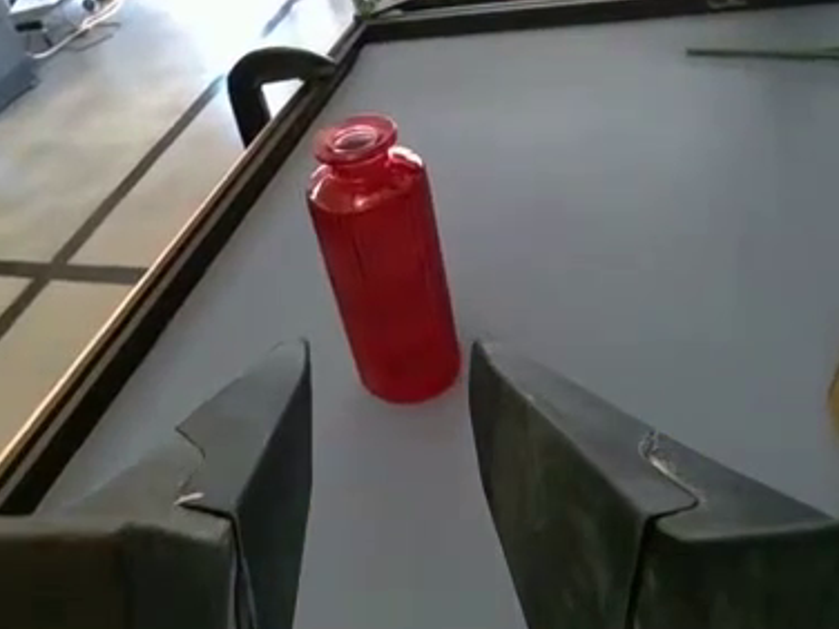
### What's the grasp width for the red vase seen at (369, 188) (centimetres)?
About 4.9 centimeters, judging by the image.

### How far into the scene is the red vase seen at (369, 188), counting from the camera (centimetres)?
Close to 28.9 centimeters.

